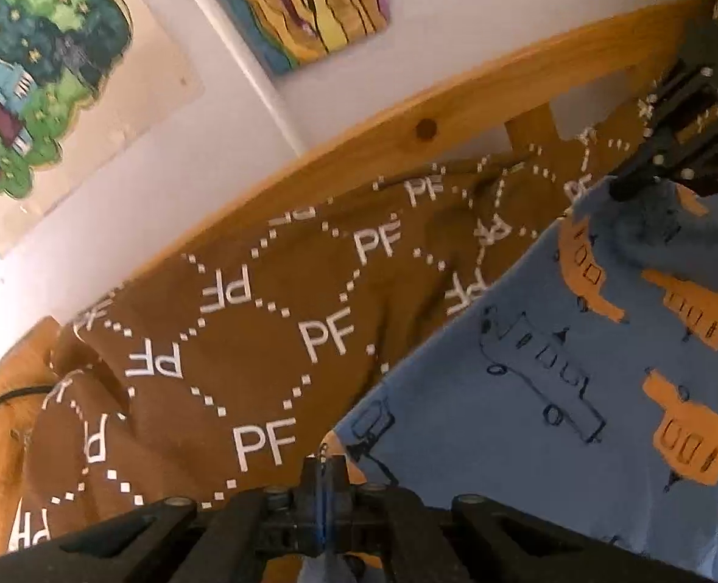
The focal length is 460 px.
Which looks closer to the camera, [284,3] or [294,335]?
[294,335]

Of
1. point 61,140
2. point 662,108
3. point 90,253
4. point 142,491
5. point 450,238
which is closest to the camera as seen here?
point 142,491

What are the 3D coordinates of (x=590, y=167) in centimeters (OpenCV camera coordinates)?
(21.1, -11.9, 36.9)

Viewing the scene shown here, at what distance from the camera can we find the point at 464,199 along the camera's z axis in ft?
1.119

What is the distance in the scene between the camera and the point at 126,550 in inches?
2.39

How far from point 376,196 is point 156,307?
176mm

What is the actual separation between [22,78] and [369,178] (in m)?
0.361

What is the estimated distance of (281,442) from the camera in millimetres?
220

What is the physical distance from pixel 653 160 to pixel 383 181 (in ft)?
0.664

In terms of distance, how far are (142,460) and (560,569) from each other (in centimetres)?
19.7

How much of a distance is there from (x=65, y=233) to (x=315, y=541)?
445 mm

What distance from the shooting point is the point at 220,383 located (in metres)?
0.243

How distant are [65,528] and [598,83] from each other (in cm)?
60.3

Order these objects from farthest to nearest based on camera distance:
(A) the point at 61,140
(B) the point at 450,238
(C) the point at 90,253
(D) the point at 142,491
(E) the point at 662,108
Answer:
(C) the point at 90,253, (A) the point at 61,140, (B) the point at 450,238, (E) the point at 662,108, (D) the point at 142,491

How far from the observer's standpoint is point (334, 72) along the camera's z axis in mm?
425

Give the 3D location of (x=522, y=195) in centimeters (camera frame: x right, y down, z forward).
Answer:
(13.6, -8.3, 35.8)

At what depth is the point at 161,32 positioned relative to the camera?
355 millimetres

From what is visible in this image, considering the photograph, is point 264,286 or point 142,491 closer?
point 142,491

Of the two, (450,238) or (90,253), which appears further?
(90,253)

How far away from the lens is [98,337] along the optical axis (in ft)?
0.798

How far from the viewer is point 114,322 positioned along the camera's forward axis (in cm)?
25.0

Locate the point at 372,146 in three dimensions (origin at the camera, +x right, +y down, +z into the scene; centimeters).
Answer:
(1.2, -11.4, 34.5)

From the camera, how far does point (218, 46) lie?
1.246ft
